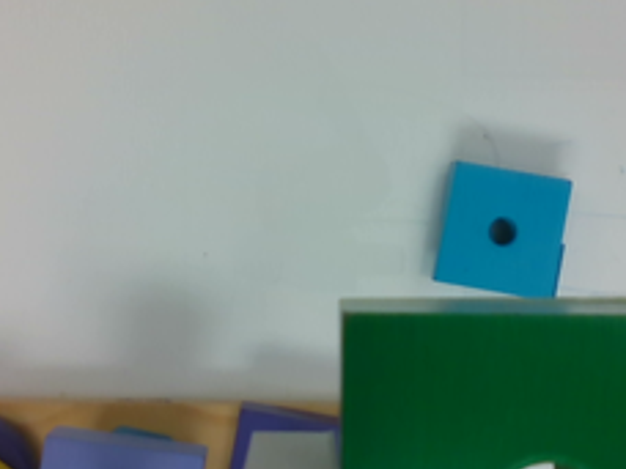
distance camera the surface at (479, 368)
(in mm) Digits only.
106
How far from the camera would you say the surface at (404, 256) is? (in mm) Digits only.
501
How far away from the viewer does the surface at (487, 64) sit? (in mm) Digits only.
501
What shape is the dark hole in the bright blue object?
Round
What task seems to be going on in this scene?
Colored blocks seem to be being picked up or moved around on a white surface.
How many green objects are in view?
One
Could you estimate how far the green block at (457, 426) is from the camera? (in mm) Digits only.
107
